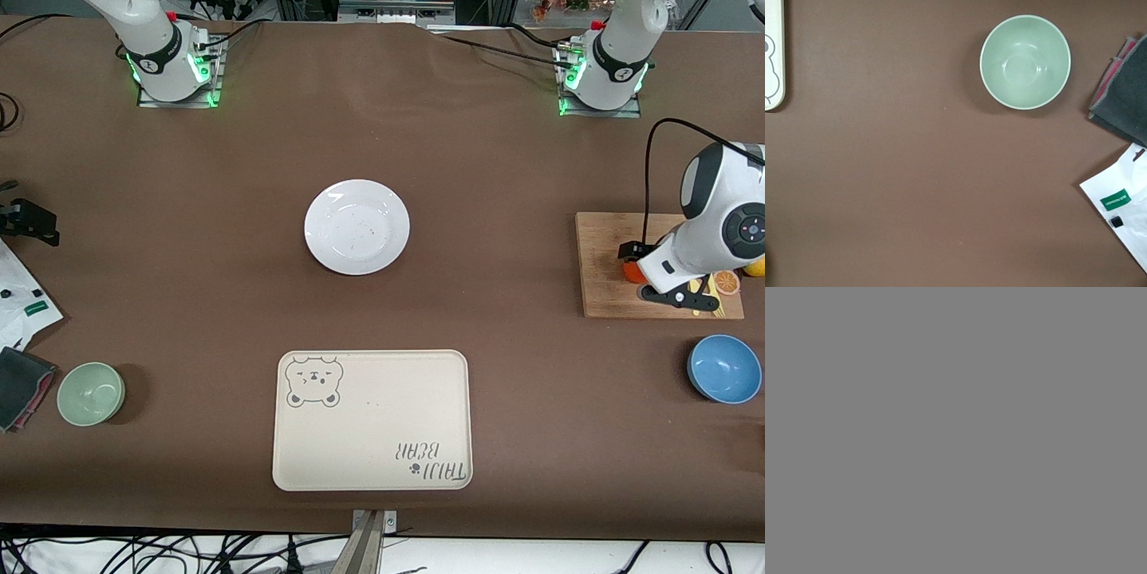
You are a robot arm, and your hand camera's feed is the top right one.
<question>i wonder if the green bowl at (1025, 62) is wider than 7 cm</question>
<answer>yes</answer>
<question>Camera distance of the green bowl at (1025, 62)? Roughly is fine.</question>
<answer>~48 cm</answer>
